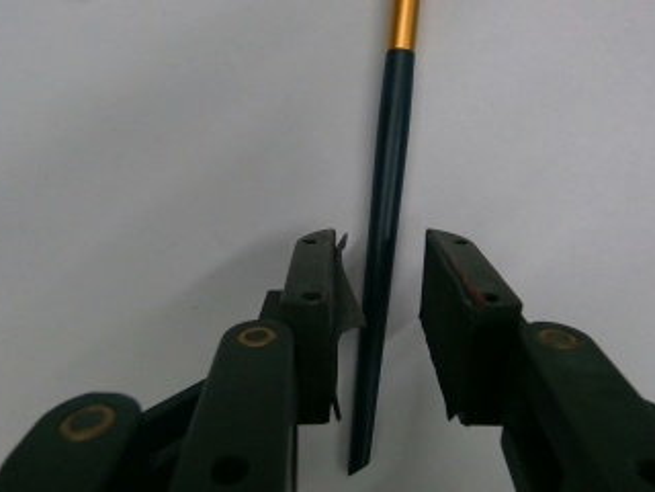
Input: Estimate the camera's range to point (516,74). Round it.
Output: 12 centimetres
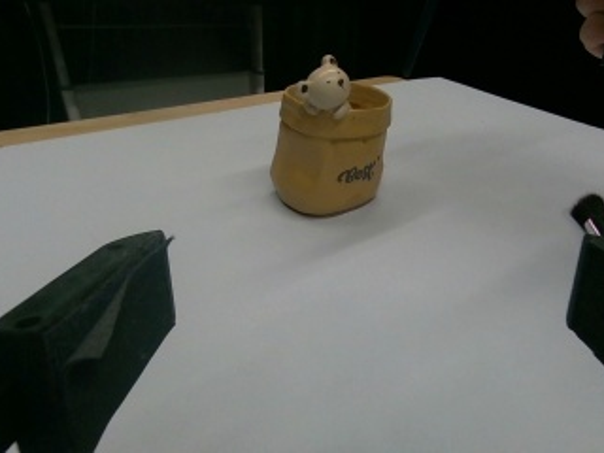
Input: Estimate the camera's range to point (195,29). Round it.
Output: 168 centimetres
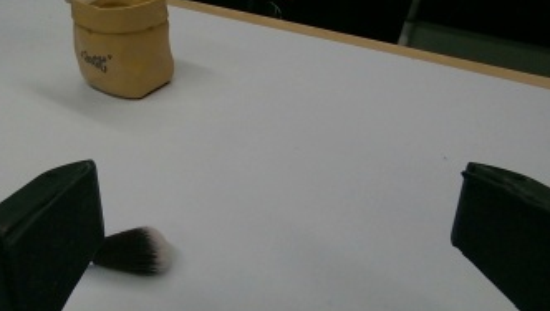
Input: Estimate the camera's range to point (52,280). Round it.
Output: 6 centimetres
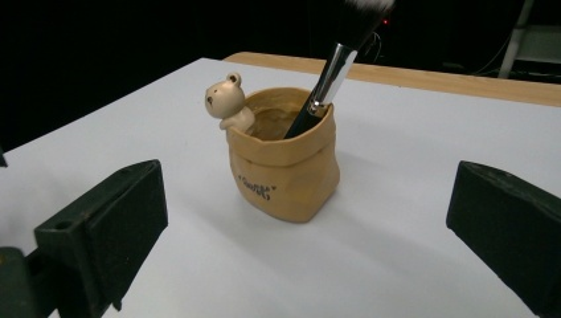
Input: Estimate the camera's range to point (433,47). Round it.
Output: 150 centimetres
